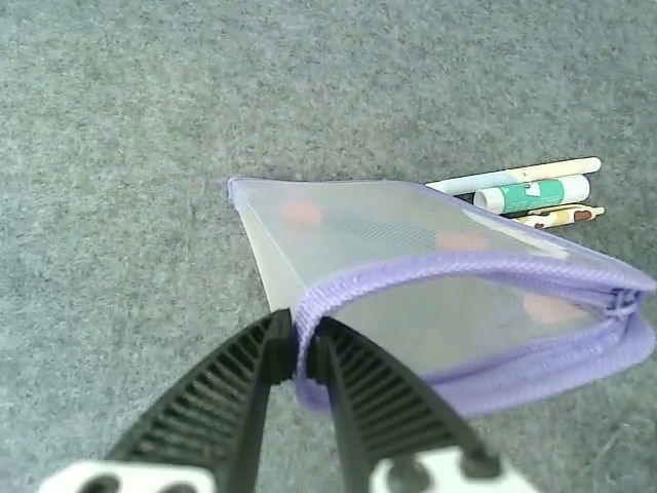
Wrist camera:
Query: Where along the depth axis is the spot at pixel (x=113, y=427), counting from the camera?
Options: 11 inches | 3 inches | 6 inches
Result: 11 inches
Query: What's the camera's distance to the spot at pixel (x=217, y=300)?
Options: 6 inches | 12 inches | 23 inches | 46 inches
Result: 12 inches
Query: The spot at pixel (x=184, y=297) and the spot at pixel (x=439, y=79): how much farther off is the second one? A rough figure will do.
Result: 2 inches
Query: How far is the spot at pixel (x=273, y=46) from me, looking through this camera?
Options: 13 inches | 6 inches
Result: 13 inches
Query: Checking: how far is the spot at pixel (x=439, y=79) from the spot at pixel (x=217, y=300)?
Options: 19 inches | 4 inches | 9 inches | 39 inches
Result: 9 inches
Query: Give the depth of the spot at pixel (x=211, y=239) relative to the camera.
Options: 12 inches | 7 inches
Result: 12 inches
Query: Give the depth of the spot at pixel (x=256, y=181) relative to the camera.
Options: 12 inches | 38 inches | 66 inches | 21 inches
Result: 12 inches
